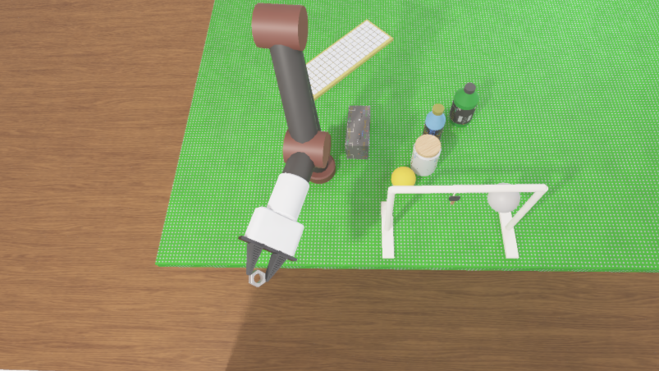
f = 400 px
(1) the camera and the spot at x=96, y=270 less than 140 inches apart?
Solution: Yes.
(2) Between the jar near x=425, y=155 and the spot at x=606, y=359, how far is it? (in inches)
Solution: 48.2 inches.
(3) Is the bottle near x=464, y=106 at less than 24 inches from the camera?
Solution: No.
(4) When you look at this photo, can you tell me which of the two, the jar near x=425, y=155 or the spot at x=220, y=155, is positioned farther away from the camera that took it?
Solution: The spot at x=220, y=155.
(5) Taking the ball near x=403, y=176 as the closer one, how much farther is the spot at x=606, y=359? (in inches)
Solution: 18.0 inches.
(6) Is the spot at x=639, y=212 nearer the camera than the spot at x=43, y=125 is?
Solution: Yes.
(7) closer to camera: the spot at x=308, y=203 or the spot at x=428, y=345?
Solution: The spot at x=308, y=203.
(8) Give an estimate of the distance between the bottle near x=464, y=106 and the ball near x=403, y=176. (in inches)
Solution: 10.6 inches.
